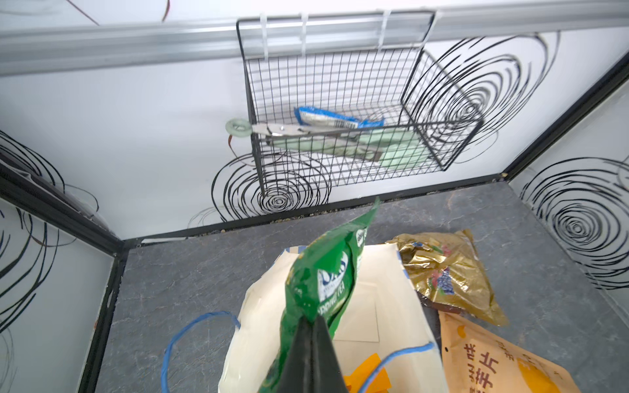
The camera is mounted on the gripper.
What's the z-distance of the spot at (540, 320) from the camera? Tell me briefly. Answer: The camera is 48.7 centimeters from the spot at (540, 320).
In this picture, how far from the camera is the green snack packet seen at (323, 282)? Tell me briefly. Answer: 8.8 centimeters or so.
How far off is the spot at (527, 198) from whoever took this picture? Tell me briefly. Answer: Depth: 70.6 centimeters.
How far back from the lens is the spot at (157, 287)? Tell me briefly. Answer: Depth: 50.2 centimeters.
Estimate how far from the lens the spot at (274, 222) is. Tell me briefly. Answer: Looks like 59.9 centimeters.
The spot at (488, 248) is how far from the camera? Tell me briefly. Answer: The spot at (488, 248) sits about 57.8 centimeters away.
